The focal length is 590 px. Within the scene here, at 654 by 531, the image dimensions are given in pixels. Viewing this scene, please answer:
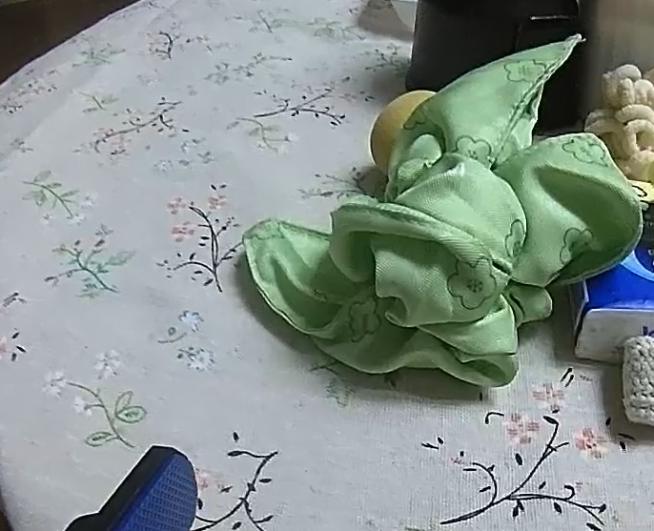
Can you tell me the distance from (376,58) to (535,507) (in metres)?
0.27

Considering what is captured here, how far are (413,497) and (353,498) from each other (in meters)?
0.02

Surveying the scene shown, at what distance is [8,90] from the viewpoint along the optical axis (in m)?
0.35

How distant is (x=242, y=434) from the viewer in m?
0.16

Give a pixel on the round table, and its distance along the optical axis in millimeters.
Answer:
(78, 269), 217 millimeters

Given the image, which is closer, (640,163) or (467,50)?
(640,163)

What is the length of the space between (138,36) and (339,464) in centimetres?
34.4

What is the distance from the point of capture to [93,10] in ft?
6.05

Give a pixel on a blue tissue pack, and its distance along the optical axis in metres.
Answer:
(641, 297), 0.157 metres

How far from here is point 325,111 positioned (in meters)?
0.29

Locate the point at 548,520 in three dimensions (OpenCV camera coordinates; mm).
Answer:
(56, 67, 135)

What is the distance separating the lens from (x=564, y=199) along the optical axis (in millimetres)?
157

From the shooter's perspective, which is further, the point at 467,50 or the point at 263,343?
the point at 467,50

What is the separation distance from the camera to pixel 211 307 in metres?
0.20

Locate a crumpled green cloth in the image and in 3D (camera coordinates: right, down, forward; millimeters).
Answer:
(450, 240), at (30, -6, 140)

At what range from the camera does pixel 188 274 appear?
0.21 m

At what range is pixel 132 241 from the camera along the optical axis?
0.743ft

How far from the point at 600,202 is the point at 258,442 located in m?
0.12

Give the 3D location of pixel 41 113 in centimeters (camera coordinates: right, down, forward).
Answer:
(-17.0, -8.8, 30.9)
